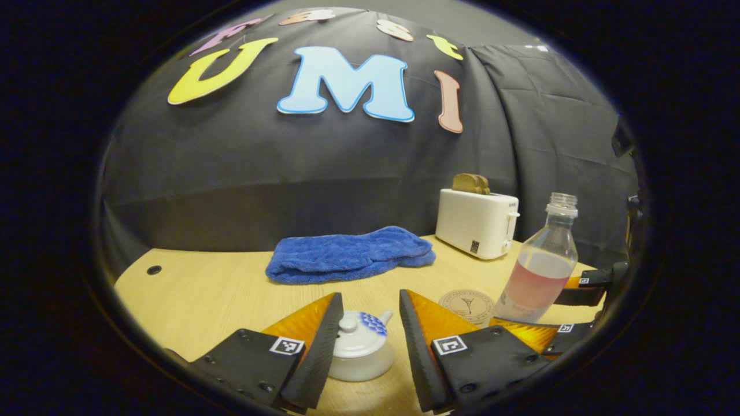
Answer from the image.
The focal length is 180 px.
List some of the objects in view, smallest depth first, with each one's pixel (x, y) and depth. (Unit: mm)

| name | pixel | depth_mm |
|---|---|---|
| round wooden coaster | [475, 307] | 211 |
| blue towel | [322, 259] | 351 |
| white toaster | [482, 226] | 368 |
| colorful letter cutout | [449, 119] | 535 |

